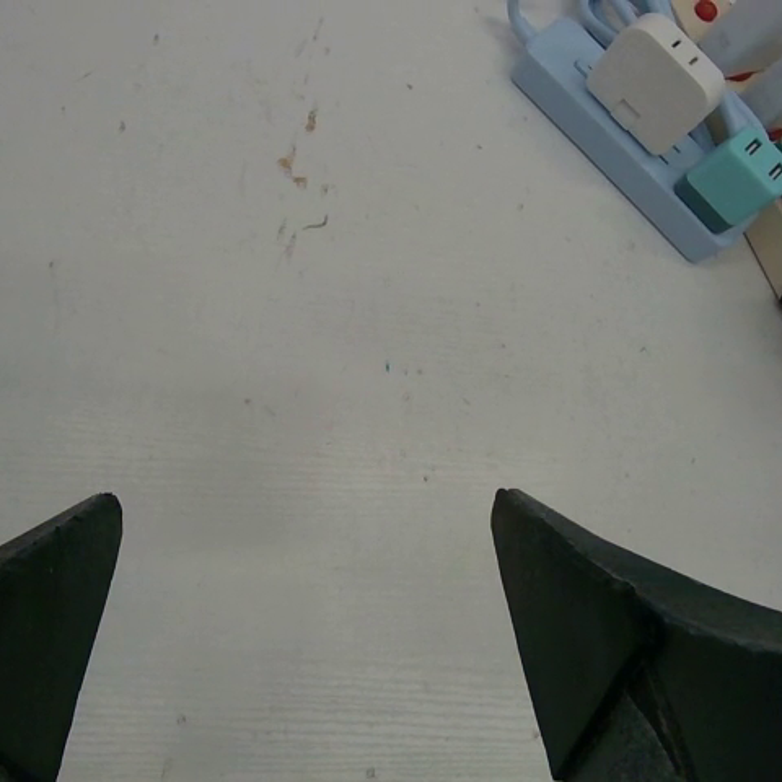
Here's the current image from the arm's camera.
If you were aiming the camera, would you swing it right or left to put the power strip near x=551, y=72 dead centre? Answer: Right
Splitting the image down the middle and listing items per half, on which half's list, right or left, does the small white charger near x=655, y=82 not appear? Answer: Left
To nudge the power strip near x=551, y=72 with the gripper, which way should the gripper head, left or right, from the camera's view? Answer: Right
